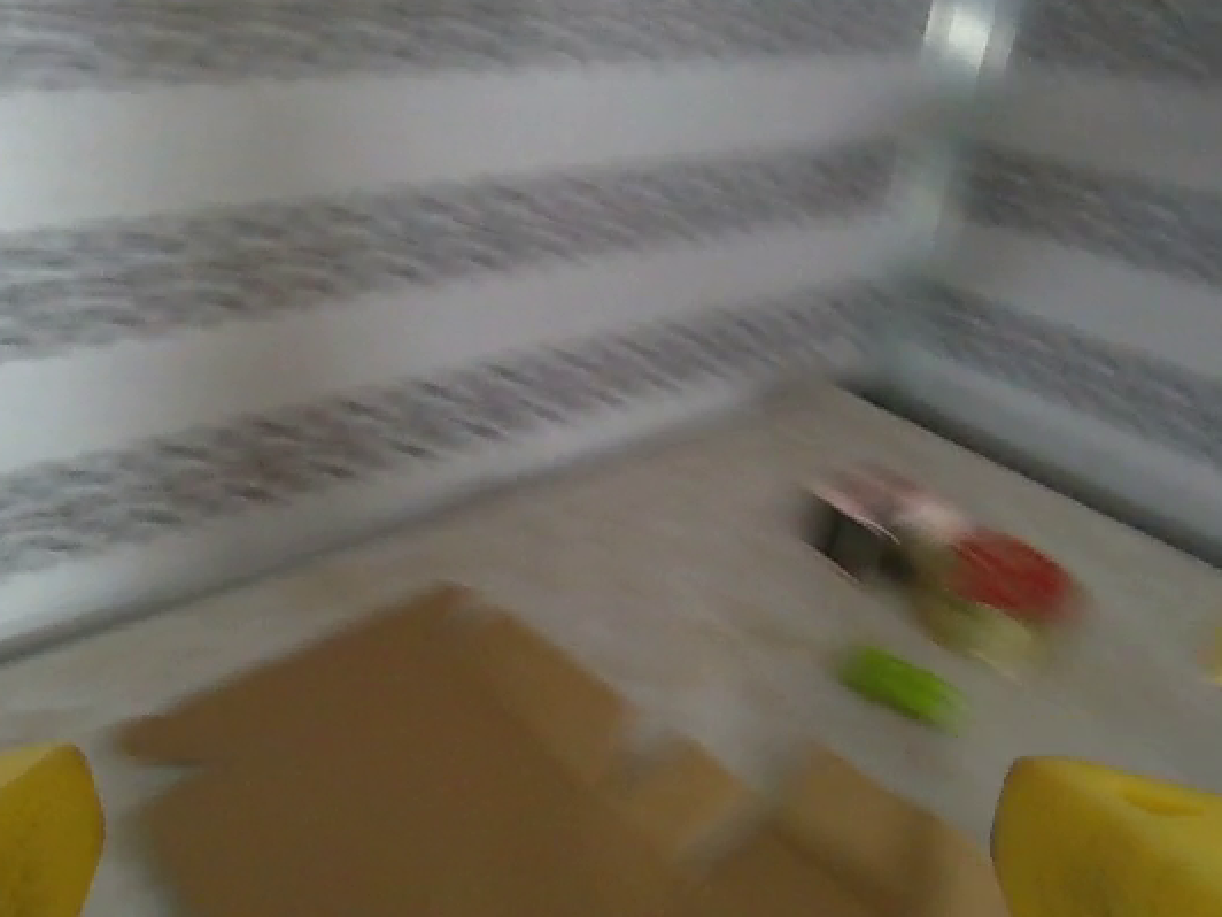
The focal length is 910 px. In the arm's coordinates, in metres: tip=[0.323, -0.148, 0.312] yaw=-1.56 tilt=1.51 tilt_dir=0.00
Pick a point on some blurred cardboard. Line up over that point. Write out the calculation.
Blurred cardboard: at (465, 828)
Where the gripper would land: below the picture
Error right in the picture ≈ -0.026 m
Error up in the picture ≈ 0.231 m
Picture right, in the arm's axes = (cos(yaw), sin(yaw)) = (cos(-1.56), sin(-1.56)) = (0.011, -1.000)
Picture up, in the arm's axes = (-sin(yaw), cos(yaw)) = (1.000, 0.011)
Move = error right × picture right + error up × picture up = -0.026 × (0.011, -1.000) + 0.231 × (1.000, 0.011) = (0.231, 0.029) m
Target = tip + move = (0.323, -0.148) + (0.231, 0.029) = (0.554, -0.119) m
Distance to move = √(0.231² + 0.029²) = 0.233 m
Lined up to begin with (within 0.02 m)? 0.233 ≥ 0.02, so no
